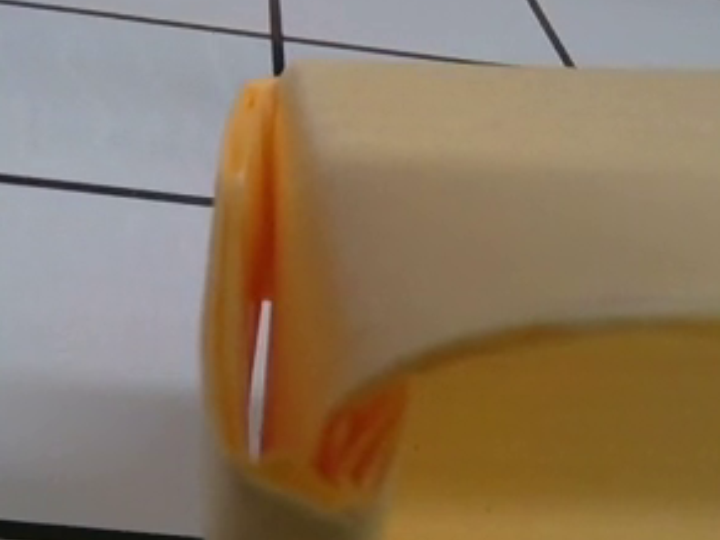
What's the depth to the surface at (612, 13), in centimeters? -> Roughly 39 cm
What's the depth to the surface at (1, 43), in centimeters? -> Roughly 28 cm
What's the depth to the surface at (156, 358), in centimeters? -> Roughly 18 cm
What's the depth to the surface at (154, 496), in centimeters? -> Roughly 16 cm
